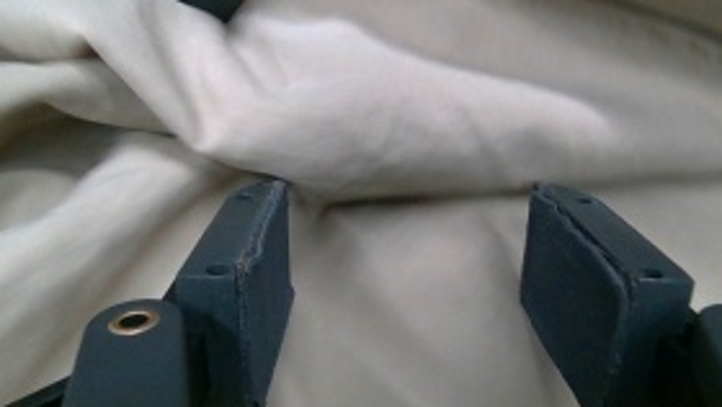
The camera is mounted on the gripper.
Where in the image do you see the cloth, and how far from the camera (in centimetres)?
<424, 109>, 13.0 centimeters

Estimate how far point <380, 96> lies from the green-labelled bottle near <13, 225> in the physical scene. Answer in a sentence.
This photo doesn't show any green-labelled bottle.

